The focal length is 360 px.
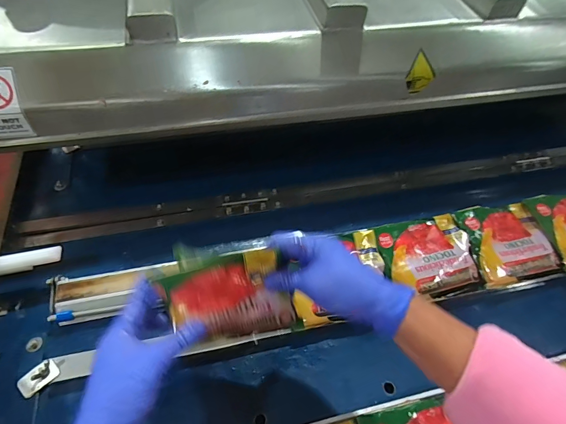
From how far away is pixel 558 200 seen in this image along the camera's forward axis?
0.599 meters

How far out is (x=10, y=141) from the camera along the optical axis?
439mm

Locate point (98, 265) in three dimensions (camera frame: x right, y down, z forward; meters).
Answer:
(-0.263, 0.076, 0.500)

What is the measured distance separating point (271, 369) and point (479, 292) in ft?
1.036

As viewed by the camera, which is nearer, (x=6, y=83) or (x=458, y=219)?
(x=6, y=83)

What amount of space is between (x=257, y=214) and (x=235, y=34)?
26.4 cm

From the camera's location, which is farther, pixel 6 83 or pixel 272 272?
pixel 6 83

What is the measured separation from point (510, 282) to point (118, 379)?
0.524 meters

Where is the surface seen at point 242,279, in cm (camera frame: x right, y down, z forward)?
(-3.9, 6.4, 33.8)

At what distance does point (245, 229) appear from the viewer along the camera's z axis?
1.887ft

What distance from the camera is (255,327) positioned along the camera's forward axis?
0.379 meters

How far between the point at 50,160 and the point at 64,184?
6.3 centimetres

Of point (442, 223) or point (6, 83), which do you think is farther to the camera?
point (442, 223)

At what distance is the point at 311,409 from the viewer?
0.422 m

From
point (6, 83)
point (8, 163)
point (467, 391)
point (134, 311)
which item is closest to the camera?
point (467, 391)

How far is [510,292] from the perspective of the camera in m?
0.527

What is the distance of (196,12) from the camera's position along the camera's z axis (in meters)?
0.486

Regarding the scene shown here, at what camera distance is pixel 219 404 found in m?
0.411

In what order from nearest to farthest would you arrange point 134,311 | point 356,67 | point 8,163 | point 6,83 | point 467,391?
point 467,391 < point 134,311 < point 6,83 < point 356,67 < point 8,163

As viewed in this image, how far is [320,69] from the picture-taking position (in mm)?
498

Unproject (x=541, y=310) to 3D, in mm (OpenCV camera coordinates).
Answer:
(373, 143, 523)

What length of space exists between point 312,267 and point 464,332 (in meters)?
0.138

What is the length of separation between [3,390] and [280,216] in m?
0.419
